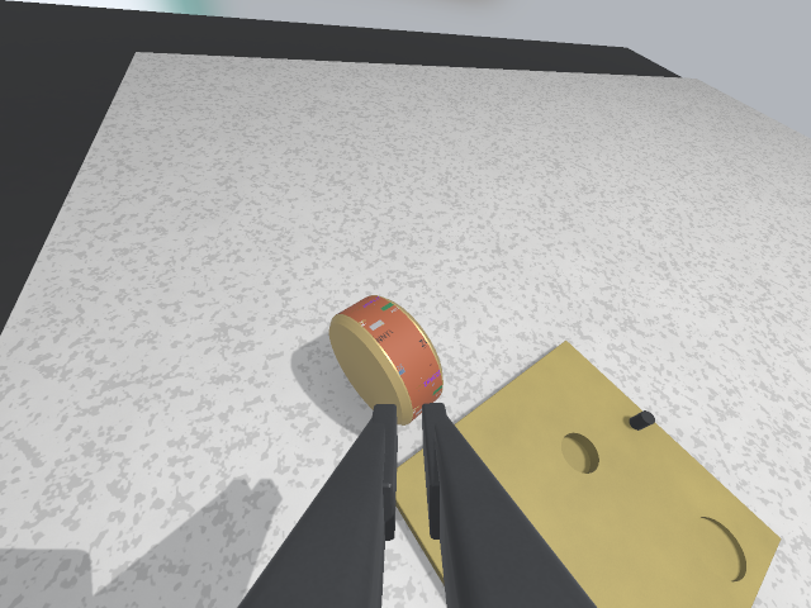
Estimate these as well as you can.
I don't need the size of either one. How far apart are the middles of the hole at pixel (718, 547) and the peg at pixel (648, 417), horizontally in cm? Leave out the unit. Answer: 8
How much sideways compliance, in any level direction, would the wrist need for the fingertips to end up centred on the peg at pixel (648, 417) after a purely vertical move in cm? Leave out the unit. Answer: 20
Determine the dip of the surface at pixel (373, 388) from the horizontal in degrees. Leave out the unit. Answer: 90
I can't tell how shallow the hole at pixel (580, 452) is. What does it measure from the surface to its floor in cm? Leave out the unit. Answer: 1
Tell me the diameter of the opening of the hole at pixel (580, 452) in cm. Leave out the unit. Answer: 3
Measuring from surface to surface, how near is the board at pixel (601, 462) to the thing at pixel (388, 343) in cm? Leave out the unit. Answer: 2
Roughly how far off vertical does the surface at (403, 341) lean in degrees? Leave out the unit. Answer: 73
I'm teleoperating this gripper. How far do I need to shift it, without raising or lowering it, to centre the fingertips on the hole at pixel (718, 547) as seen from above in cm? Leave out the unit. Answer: 21
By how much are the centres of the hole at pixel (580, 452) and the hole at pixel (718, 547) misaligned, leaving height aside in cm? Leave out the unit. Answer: 9
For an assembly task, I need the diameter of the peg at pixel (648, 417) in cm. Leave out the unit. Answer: 1
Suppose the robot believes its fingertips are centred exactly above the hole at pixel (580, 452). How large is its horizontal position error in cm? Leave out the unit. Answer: 14
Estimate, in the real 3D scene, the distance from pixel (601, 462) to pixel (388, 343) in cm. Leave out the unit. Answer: 18
